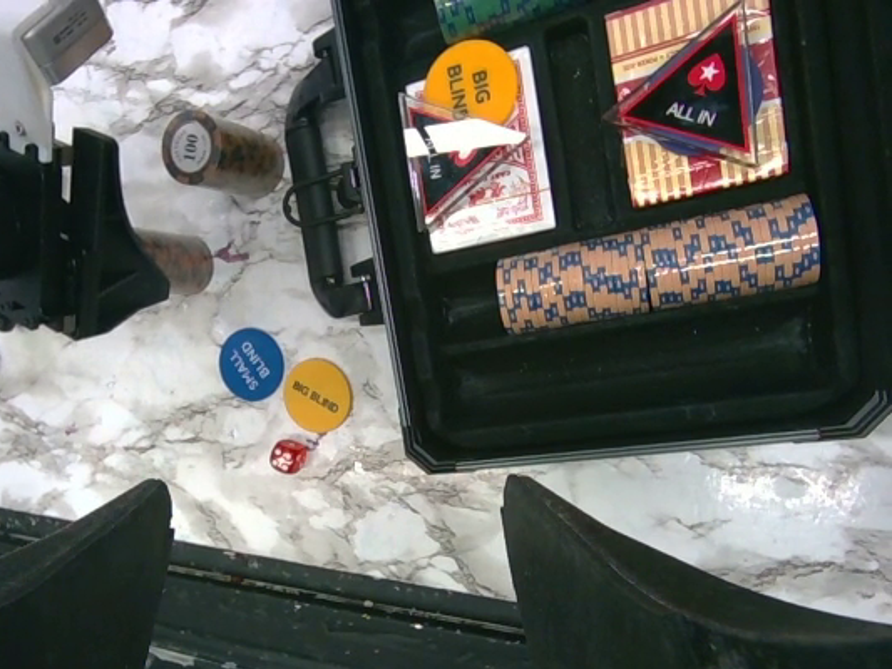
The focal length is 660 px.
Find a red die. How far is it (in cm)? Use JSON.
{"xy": [292, 452], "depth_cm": 42.4}
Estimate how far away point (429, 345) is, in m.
0.348
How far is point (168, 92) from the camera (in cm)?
43.7
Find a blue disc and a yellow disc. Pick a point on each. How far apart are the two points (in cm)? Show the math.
Blue disc: at (250, 358), depth ≈ 43.7 cm
Yellow disc: at (317, 392), depth ≈ 42.2 cm
Difference in the image plane ≈ 5.1 cm
Depth difference = 43.7 − 42.2 = 1.5 cm
Distance = √(difference in the image plane² + depth difference²) = √(5.1² + 1.5²) = 5.3 cm
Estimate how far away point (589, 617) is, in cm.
9.1
